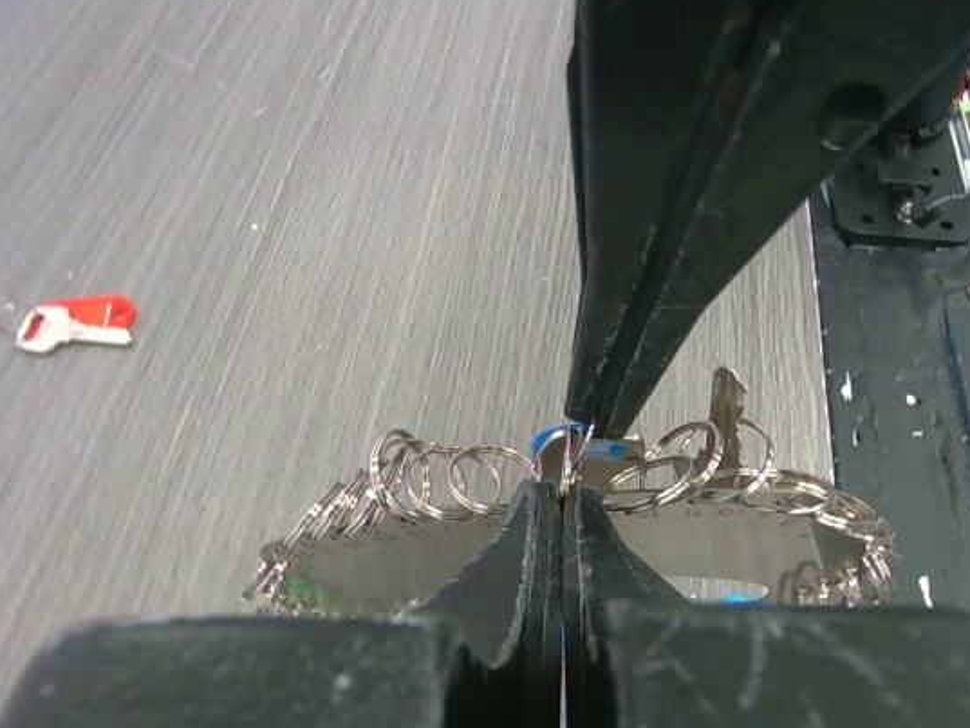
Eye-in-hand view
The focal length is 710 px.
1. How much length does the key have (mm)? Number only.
53
